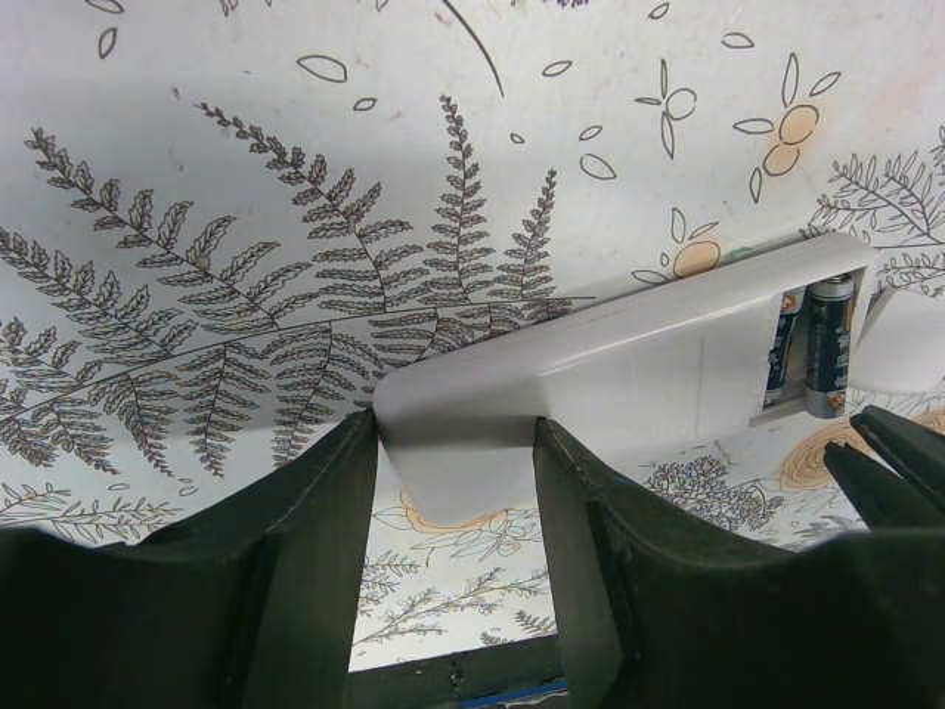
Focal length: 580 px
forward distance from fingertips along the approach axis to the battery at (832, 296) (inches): 0.9
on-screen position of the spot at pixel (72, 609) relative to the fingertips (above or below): below
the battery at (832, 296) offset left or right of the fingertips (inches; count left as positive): -3.7
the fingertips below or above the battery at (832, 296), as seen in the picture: below
